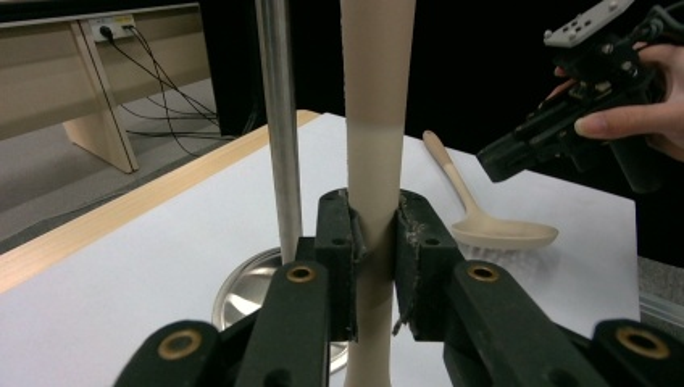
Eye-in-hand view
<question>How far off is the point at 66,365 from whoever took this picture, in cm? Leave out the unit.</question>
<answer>27.1</answer>
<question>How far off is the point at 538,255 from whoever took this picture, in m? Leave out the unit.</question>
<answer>0.385</answer>
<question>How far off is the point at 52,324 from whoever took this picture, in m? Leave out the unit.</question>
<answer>0.298</answer>
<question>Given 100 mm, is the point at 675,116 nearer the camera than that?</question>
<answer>nope</answer>
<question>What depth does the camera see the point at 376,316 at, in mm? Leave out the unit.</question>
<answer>101</answer>
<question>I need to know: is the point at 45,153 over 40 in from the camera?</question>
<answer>yep</answer>
